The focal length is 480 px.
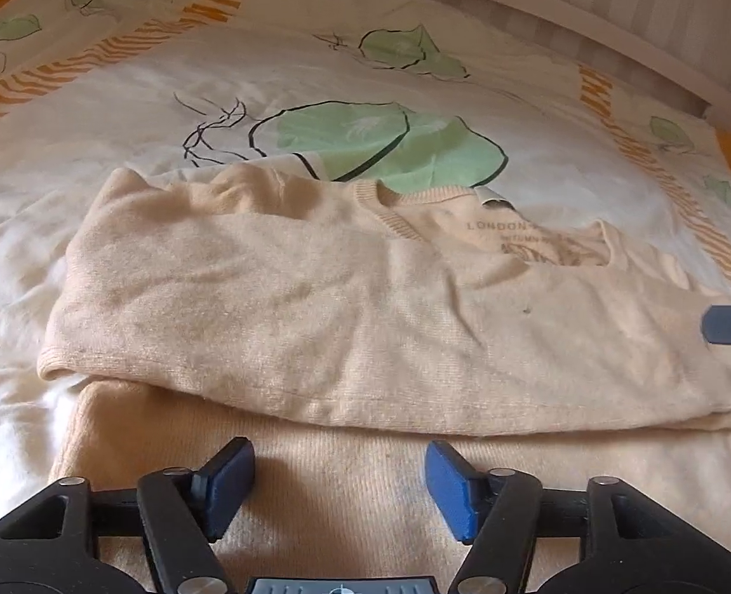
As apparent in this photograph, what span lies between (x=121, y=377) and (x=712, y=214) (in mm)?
806

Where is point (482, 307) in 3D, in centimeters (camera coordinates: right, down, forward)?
(5.6, 0.4, 22.3)

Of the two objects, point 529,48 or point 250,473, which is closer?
point 250,473

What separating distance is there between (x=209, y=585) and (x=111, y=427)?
8.9cm

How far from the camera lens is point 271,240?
0.753 ft

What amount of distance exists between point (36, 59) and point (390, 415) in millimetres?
694

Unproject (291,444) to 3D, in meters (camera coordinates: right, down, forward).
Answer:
(-0.024, 0.048, 0.148)

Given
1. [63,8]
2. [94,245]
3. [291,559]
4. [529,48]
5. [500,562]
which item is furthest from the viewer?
[529,48]

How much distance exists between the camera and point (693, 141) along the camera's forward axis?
3.021 feet

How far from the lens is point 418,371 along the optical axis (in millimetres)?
180

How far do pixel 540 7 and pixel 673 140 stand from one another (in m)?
0.45

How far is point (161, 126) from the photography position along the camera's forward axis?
372mm

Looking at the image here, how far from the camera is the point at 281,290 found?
0.20 m

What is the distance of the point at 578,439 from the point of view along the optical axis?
0.17m

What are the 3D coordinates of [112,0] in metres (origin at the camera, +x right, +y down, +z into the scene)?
(-0.517, -0.646, 0.752)

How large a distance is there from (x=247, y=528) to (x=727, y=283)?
497mm

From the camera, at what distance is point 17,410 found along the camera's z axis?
0.13m

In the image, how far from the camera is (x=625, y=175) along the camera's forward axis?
559 millimetres

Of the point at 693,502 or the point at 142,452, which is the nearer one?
the point at 142,452

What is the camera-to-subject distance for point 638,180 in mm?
560

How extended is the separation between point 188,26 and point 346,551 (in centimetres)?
88.4

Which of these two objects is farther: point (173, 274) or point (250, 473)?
point (173, 274)

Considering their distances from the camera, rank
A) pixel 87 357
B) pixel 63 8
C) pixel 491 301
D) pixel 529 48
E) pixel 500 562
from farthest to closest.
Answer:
pixel 529 48 > pixel 63 8 > pixel 491 301 > pixel 87 357 > pixel 500 562
